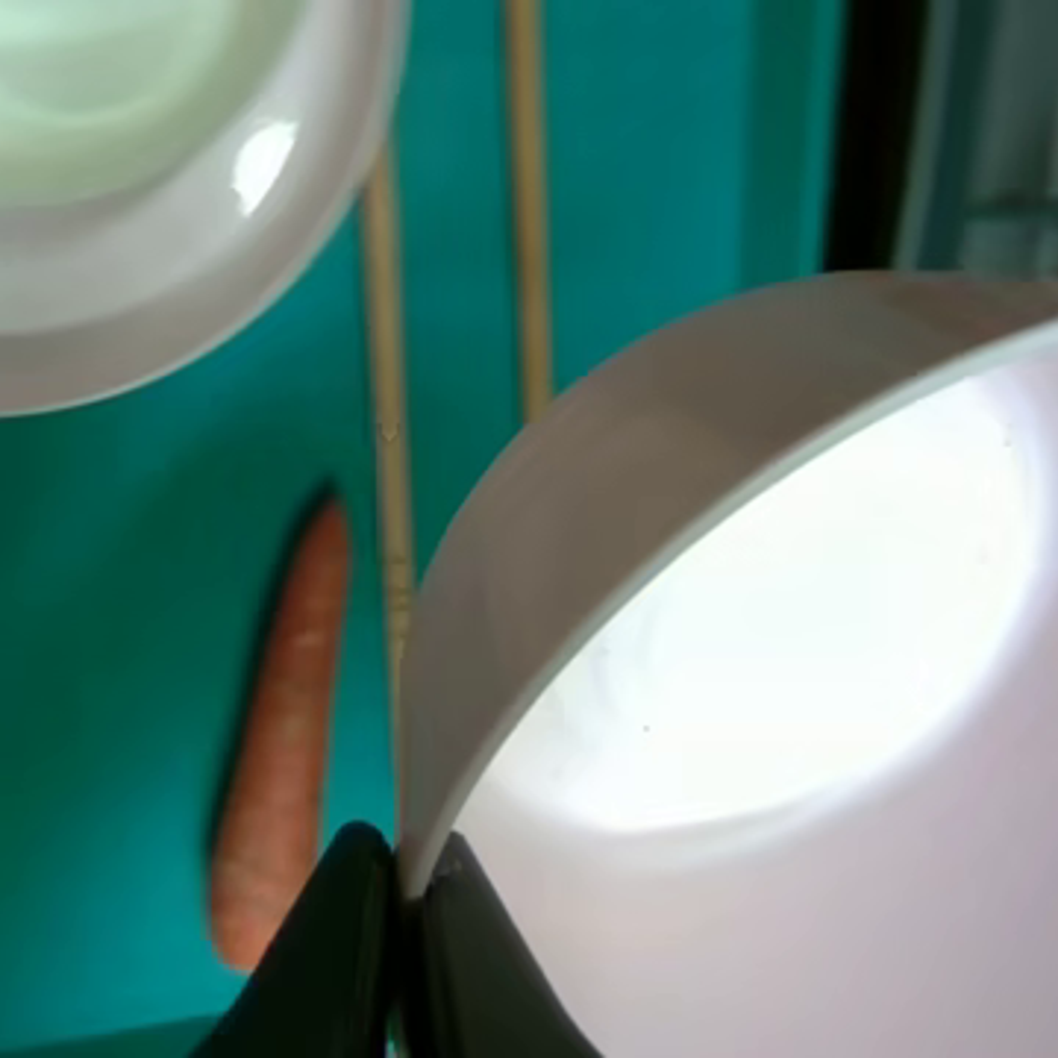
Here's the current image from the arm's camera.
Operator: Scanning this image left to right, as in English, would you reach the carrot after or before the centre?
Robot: Before
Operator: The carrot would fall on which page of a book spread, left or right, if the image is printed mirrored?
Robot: Right
